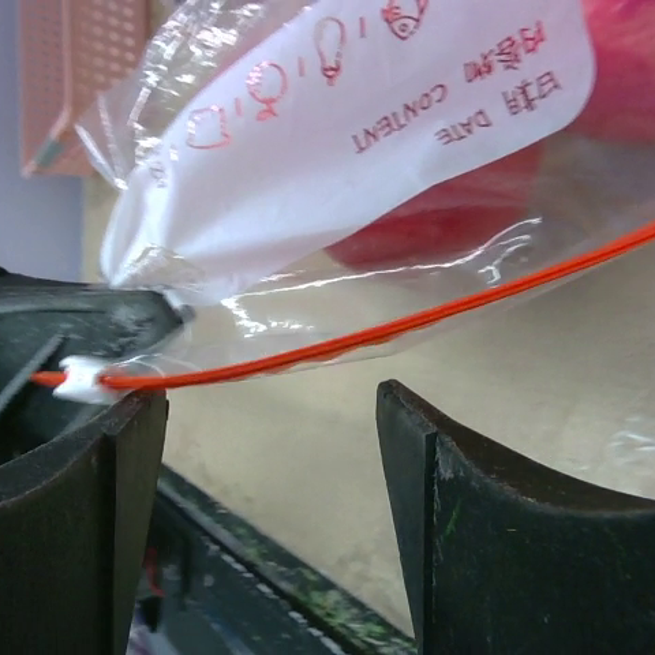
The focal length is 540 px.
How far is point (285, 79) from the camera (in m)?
0.119
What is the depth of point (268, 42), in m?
0.119
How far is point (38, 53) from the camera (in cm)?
65.1
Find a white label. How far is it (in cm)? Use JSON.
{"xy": [367, 103], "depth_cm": 11.8}
